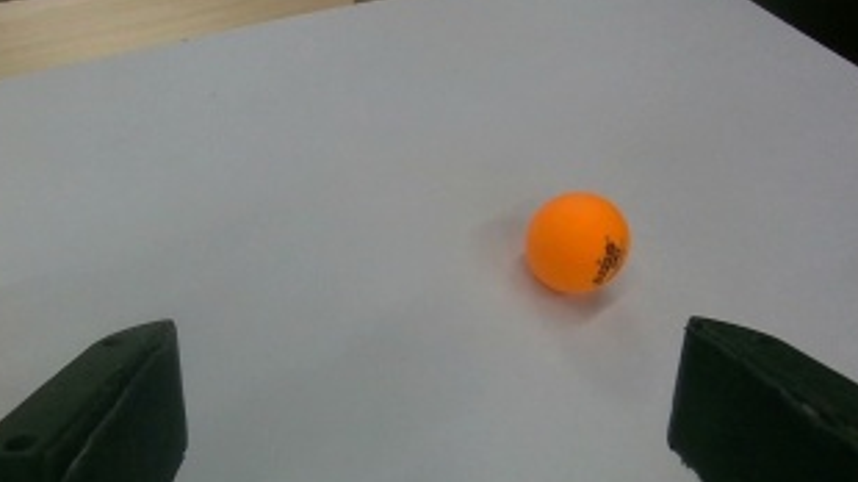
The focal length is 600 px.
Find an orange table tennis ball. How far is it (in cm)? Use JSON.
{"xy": [577, 234], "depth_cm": 22.4}
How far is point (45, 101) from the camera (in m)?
0.270
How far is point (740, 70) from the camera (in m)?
0.377
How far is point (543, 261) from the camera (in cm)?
23.3
